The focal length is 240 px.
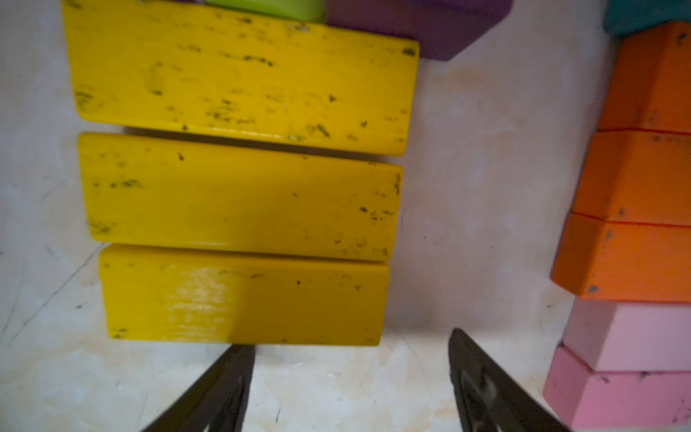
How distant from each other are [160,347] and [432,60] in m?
0.146

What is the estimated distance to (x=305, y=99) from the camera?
0.068 meters

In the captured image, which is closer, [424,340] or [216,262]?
[216,262]

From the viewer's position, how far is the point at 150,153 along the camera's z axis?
67 millimetres

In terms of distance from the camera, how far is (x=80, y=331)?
0.093 m

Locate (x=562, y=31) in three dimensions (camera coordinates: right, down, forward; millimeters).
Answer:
(79, -61, 87)

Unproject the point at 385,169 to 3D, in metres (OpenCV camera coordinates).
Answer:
(0.012, -0.013, 0.074)

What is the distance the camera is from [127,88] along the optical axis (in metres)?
0.064

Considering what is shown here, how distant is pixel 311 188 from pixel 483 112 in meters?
0.070

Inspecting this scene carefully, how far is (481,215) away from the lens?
0.324 ft

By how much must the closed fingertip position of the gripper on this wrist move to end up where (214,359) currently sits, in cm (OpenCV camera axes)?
(-5.5, 0.6, 0.5)

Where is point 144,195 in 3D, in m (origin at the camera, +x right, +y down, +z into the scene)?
(-0.058, -0.005, 0.069)

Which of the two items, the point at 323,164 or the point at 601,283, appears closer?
the point at 323,164

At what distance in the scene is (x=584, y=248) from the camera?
0.094 metres

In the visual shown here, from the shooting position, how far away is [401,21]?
0.062 meters

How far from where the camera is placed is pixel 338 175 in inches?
2.90

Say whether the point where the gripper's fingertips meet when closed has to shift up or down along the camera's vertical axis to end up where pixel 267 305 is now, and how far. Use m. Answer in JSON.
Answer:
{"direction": "up", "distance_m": 0.023}

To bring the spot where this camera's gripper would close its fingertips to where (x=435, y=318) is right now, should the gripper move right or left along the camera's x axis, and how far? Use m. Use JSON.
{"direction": "right", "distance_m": 0.039}

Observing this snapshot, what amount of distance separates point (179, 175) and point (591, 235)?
0.473 feet

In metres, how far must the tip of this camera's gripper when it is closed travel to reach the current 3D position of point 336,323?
0.020

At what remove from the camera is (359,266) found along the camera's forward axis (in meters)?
0.080

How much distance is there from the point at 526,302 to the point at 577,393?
42 mm

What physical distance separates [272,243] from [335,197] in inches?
0.93

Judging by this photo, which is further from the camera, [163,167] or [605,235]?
[605,235]
